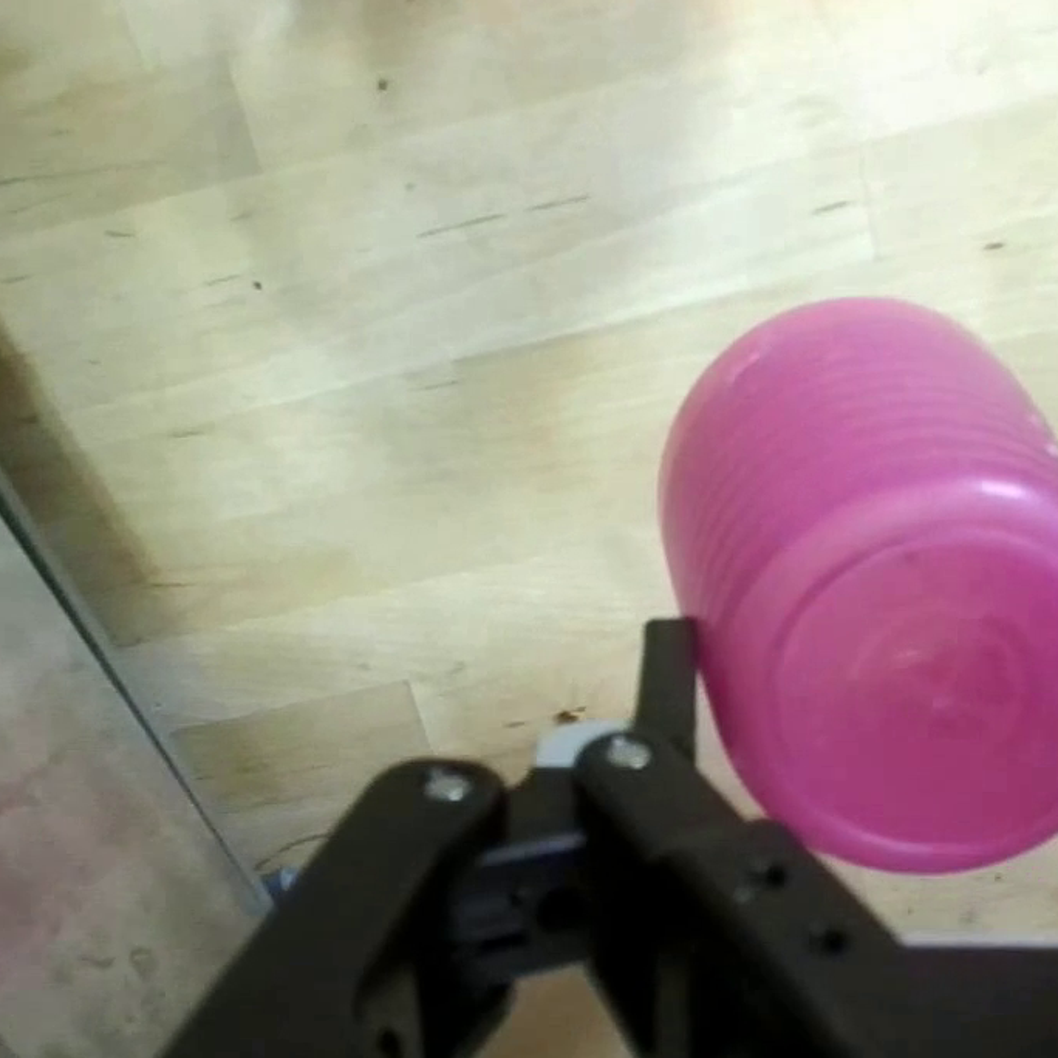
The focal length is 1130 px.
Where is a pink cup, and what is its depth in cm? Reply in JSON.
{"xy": [910, 596], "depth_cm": 13.8}
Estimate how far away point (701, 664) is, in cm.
15.3
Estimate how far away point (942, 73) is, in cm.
23.2
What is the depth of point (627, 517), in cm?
26.3
